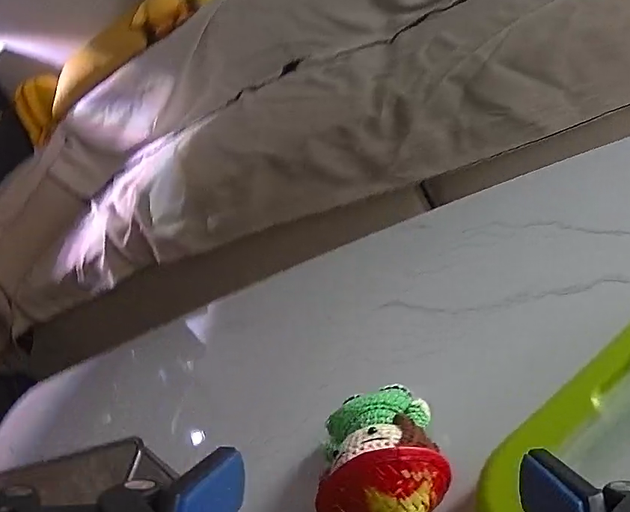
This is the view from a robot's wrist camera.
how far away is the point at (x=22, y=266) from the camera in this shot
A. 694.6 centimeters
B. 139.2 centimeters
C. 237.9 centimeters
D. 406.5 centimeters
B

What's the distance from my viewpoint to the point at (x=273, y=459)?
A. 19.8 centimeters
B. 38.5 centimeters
B

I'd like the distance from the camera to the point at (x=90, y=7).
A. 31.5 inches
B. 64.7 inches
B

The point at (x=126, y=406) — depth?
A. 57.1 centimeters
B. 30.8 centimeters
A

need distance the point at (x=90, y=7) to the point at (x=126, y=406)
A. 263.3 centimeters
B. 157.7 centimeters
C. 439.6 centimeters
B

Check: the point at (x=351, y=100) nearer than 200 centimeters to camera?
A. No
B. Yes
B

